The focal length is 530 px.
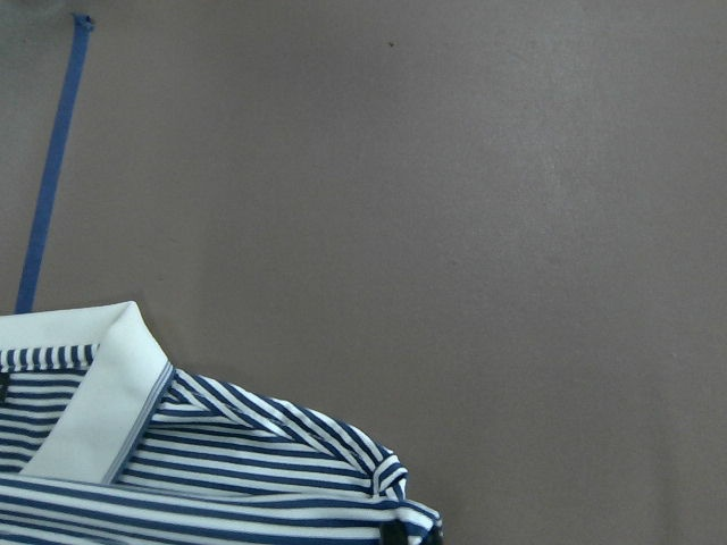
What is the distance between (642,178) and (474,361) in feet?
0.405

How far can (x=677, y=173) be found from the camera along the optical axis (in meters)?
0.258

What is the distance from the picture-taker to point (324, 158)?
0.912 feet

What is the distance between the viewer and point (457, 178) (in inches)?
10.57

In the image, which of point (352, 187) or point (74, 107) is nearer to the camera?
point (352, 187)

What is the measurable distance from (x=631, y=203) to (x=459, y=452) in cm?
14.6

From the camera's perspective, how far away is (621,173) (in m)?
0.261

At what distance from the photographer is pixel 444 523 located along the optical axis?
0.232m

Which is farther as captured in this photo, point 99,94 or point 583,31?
point 99,94

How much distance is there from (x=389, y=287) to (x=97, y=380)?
0.487 ft

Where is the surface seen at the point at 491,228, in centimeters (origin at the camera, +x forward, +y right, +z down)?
(26.1, 6.3, -2.1)

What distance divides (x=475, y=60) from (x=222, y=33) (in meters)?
0.145

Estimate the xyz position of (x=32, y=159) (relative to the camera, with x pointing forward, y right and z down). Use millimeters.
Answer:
(297, -188, -63)

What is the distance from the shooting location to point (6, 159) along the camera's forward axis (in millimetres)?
299

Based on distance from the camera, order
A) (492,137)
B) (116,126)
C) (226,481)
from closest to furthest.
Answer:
(226,481) → (492,137) → (116,126)

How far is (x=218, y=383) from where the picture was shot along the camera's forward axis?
0.249 metres

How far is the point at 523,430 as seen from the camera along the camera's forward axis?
0.238 metres

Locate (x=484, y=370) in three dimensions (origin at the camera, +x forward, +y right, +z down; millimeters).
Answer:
(246, 56, 47)

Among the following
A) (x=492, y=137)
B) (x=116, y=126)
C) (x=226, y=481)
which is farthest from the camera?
(x=116, y=126)

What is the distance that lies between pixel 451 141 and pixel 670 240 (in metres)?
0.116

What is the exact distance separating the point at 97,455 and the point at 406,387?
14.9 centimetres

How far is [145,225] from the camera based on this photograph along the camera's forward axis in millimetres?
280

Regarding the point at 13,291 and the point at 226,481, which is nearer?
the point at 226,481
